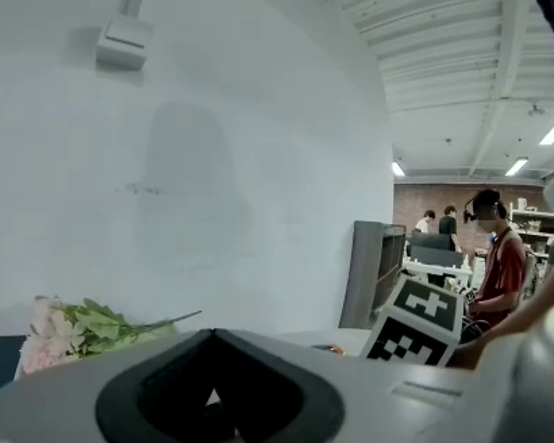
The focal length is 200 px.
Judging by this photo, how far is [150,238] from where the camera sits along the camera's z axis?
30.1 centimetres

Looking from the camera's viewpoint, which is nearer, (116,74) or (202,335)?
(202,335)

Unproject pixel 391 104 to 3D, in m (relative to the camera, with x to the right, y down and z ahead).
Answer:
(1.739, -1.679, 2.770)

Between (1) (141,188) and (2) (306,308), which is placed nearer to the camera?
(1) (141,188)

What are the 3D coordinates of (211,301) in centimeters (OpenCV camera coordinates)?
(-13.5, 17.5, 40.1)

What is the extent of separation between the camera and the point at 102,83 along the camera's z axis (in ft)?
0.719

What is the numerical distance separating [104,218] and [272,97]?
0.520m

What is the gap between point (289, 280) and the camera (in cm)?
61.7

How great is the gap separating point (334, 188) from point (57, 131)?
845 mm

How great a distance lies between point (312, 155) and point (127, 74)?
1.895ft

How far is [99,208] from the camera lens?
234 millimetres

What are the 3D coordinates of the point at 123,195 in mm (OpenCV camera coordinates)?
(-241, -47, 264)

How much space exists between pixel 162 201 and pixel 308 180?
0.480 meters

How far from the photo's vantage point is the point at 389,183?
5.447 feet

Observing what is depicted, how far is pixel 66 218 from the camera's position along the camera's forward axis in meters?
0.196

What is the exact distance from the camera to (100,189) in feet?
0.772

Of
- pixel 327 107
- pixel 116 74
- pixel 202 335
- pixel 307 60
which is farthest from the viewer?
pixel 327 107

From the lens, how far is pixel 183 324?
0.346 metres

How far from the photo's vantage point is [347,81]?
1.016m

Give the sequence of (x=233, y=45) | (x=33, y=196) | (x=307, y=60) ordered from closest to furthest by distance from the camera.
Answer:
(x=33, y=196) < (x=233, y=45) < (x=307, y=60)

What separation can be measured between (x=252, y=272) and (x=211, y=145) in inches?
12.22

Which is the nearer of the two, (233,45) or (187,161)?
(187,161)

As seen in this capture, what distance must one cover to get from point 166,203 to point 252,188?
21.4cm
